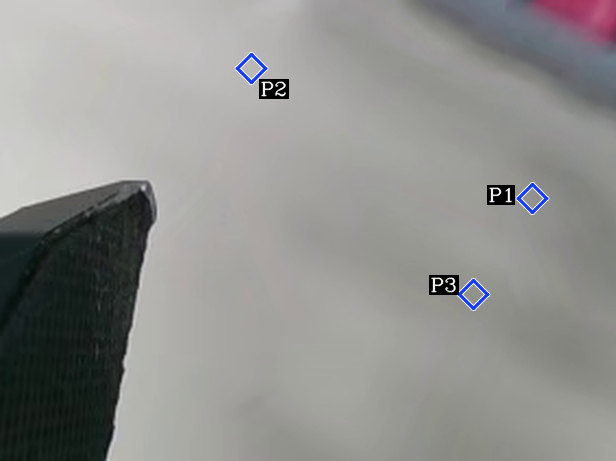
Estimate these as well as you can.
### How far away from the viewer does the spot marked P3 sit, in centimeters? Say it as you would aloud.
nineteen centimetres

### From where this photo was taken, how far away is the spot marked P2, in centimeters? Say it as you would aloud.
twenty-one centimetres

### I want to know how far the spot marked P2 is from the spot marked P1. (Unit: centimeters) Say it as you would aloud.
eight centimetres

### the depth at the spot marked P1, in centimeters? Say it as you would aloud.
twenty centimetres

